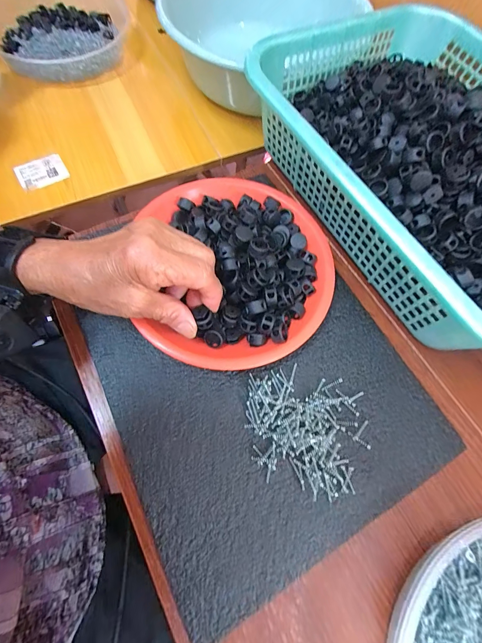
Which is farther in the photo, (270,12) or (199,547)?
(270,12)

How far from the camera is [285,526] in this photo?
0.768 feet

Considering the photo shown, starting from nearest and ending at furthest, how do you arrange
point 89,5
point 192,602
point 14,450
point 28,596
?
point 192,602 < point 28,596 < point 14,450 < point 89,5

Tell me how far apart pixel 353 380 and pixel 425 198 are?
165mm

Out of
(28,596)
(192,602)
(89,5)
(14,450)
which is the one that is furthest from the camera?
(89,5)

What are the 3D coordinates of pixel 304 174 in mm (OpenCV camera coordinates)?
(68, -160, 307)

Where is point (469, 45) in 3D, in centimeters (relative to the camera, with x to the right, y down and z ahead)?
(27.3, -33.2, 33.1)

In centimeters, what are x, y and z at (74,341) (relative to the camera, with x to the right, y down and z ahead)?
(-14.9, 1.6, 26.3)

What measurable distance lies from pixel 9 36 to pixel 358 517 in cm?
78.4

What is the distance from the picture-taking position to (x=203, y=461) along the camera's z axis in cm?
24.2

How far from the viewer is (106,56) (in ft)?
1.35

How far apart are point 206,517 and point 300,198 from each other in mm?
330

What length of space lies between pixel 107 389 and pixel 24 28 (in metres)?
0.60

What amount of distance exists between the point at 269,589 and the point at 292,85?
48.4cm

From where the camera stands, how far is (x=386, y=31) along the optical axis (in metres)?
0.34

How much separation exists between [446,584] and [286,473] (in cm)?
12.4

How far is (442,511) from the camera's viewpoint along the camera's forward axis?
0.26 meters

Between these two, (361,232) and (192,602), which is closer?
(192,602)

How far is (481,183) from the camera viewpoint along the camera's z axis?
0.772 ft

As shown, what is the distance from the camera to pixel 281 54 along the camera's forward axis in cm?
30.1

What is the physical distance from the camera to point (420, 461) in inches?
10.07

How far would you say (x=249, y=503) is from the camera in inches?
9.31

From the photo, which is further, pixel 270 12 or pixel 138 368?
pixel 270 12
